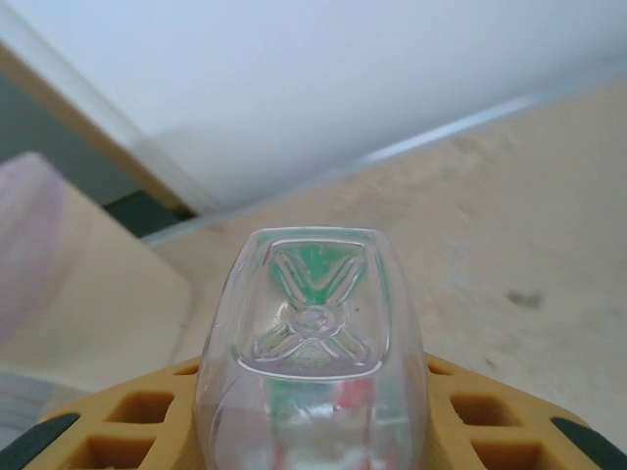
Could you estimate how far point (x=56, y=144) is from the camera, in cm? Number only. 218.1
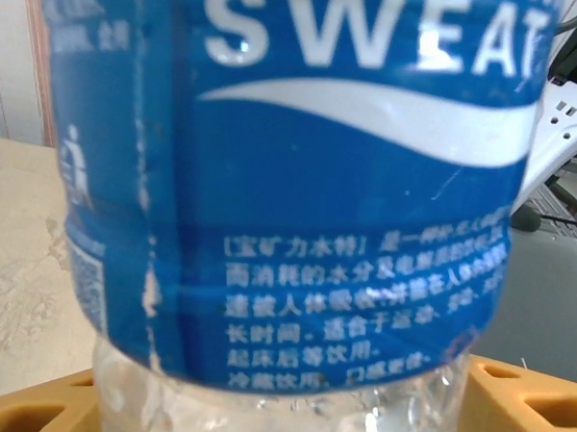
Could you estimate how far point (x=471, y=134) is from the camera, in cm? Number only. 5.8
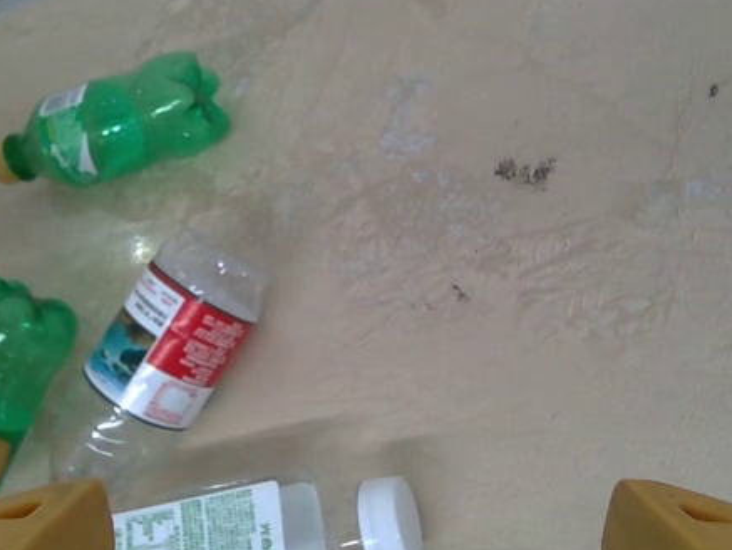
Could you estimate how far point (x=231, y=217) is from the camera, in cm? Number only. 40.1
